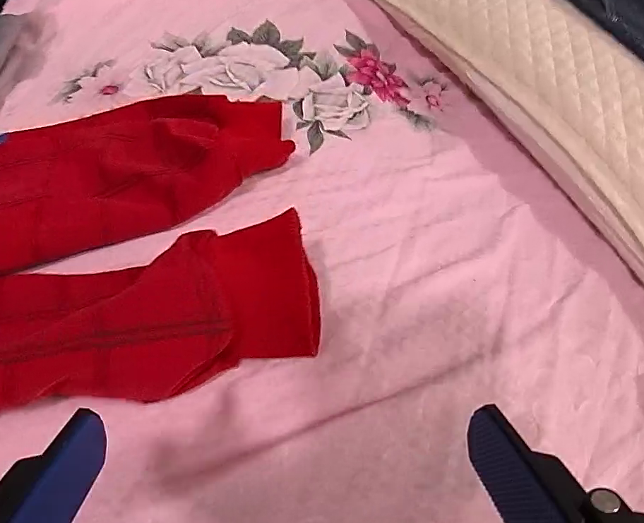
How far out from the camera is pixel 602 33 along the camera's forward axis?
305mm

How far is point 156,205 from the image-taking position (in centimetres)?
24.4

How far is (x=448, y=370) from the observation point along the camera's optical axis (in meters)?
0.22

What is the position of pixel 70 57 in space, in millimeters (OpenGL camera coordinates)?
(-240, 206, -340)

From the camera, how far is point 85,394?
0.581 feet

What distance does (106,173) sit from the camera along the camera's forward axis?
25.2 cm

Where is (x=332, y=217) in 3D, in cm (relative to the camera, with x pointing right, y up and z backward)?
(0.7, 2.8, -27.3)

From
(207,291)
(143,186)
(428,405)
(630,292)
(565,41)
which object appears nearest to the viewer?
(207,291)

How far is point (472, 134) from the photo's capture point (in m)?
0.37

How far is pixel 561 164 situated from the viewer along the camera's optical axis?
310 mm

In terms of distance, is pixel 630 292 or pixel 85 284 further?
pixel 630 292

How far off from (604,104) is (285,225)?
0.942 ft

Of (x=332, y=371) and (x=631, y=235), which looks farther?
(x=631, y=235)

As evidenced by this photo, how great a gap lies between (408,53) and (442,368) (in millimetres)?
362

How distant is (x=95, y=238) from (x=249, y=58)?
230 millimetres

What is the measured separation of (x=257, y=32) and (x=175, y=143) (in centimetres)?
20.8

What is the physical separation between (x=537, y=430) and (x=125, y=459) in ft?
0.67

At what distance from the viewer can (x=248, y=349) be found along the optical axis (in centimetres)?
18.7

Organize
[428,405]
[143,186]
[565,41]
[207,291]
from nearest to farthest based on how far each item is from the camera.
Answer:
1. [207,291]
2. [428,405]
3. [143,186]
4. [565,41]

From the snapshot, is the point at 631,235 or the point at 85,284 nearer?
the point at 85,284

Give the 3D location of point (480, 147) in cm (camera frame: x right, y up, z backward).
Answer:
(14.0, 10.1, -35.7)

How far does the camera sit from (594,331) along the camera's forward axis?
24.6 cm

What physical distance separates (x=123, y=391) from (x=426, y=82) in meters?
0.39
